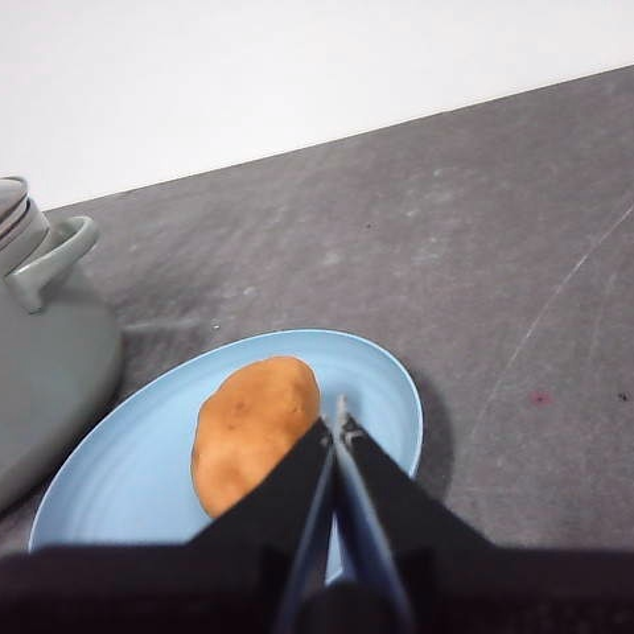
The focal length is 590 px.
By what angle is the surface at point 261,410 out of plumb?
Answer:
74°
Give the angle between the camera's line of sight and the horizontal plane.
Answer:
30°
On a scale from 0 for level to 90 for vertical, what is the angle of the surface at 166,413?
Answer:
25°
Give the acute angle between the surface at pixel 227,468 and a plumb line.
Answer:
49°
